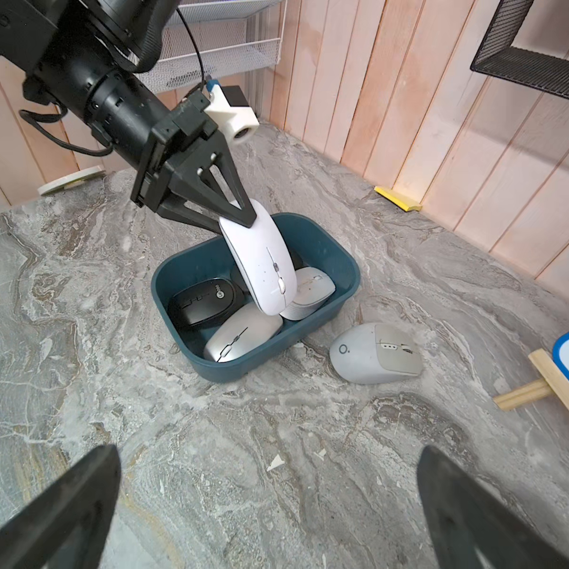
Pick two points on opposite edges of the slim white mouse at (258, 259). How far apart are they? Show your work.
True span ≈ 5.0 cm
Edge pixels: (239, 269), (286, 247)
Apparent span = √((286 - 239)² + (269 - 247)²) = 52 px
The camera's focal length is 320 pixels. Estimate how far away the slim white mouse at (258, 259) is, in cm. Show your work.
Distance = focal length · true span / apparent span = 320 · 5.0 / 52 = 30.8 cm
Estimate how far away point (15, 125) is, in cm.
55.3
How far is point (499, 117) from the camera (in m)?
0.483
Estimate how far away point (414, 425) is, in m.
0.359
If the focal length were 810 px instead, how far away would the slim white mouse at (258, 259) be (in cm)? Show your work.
Distance = focal length · true span / apparent span = 810 · 5.0 / 52 = 77.9 cm
